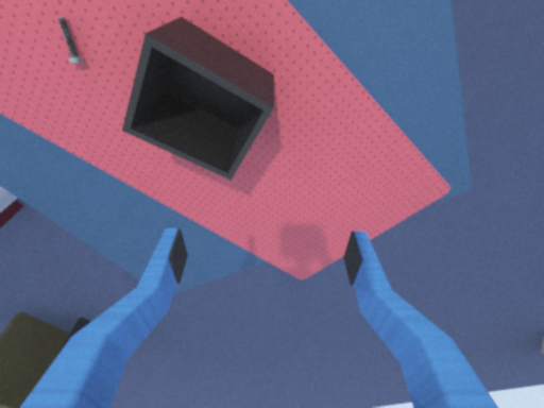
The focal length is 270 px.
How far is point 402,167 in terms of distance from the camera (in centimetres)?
32.6

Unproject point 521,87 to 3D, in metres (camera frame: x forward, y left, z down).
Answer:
(0.999, -0.912, -0.426)

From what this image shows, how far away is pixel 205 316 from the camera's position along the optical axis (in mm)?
2093

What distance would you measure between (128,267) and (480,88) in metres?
1.261

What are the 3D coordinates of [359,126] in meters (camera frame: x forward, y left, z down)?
(0.293, -0.094, -0.083)

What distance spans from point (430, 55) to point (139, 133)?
26.2cm

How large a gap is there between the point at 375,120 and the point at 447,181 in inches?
5.28

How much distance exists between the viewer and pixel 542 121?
108.2cm

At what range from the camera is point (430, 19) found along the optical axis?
23.1 centimetres

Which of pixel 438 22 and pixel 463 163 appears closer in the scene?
pixel 438 22

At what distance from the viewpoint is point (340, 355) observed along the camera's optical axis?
2.558 meters

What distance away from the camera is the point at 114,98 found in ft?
0.901

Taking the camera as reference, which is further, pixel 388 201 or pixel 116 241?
pixel 116 241

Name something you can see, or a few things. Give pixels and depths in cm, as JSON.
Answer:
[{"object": "bin", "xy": [197, 102], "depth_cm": 27.4}, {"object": "bolt", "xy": [69, 41], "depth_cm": 23.6}]

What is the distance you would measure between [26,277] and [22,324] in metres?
0.556

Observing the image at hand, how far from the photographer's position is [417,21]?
23.2 cm

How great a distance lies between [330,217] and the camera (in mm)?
378

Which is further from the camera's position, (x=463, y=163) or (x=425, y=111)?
(x=463, y=163)
